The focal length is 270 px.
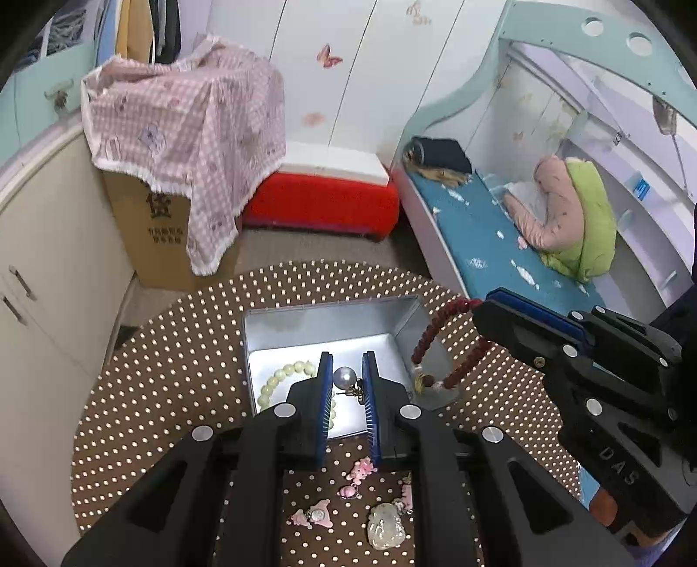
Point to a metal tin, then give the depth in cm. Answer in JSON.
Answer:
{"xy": [279, 323], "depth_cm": 19.4}

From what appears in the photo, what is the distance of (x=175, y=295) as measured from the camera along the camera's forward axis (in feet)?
3.295

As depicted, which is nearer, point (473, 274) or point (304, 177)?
point (473, 274)

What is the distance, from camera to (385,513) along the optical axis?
0.158m

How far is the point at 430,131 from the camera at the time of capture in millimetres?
1275

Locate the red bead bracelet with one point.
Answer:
[440, 345]

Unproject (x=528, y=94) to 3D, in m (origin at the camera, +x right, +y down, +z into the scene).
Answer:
(1.086, -1.193, 1.021)

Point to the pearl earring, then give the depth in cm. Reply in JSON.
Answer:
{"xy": [344, 377], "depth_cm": 12.3}

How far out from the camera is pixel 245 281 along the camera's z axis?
0.272m

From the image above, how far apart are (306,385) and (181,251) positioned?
0.977m

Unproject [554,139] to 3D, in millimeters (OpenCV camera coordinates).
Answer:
(1433, -1061, 1239)

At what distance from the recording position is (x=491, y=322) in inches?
4.36

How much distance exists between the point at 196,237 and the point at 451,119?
141.1 cm

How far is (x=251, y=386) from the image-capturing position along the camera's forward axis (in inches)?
5.82

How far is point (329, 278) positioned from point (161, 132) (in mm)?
631

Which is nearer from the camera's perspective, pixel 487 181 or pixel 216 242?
pixel 216 242

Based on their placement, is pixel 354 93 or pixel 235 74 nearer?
pixel 235 74

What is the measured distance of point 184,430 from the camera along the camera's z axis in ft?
0.549

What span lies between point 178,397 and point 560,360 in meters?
0.256

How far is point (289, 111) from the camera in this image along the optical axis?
1.129m
